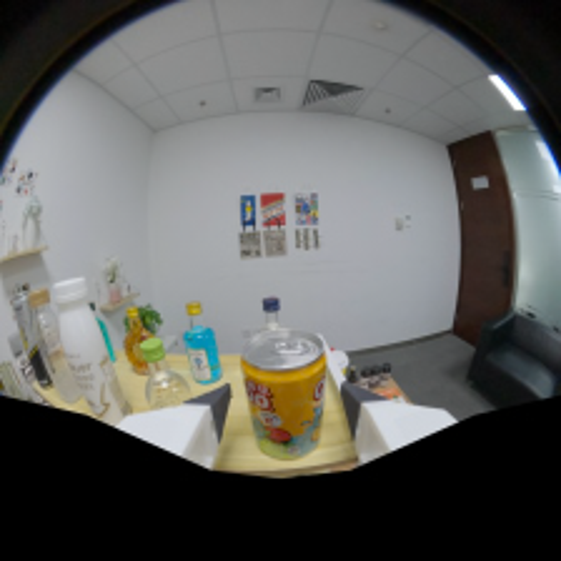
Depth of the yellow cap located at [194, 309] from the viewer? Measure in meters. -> 0.229 m
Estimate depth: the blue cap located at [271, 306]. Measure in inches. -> 9.1 in
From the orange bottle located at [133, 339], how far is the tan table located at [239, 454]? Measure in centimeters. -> 19.6 cm
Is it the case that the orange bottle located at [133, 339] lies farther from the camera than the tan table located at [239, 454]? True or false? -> True
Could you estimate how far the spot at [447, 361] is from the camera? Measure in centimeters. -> 170.2 cm
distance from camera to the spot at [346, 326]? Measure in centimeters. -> 210.6 cm
